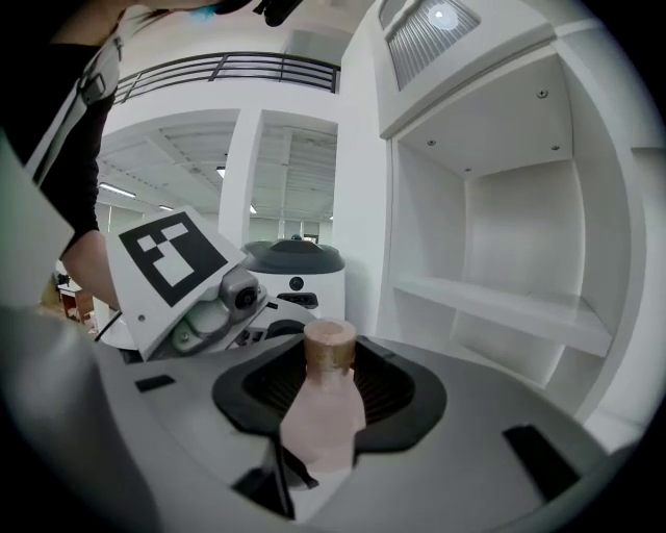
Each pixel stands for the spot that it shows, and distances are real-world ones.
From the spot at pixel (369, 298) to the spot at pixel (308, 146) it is 2.500 m.
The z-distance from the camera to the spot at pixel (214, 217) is 4.597 m.
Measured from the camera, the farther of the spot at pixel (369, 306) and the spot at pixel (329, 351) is the spot at pixel (369, 306).
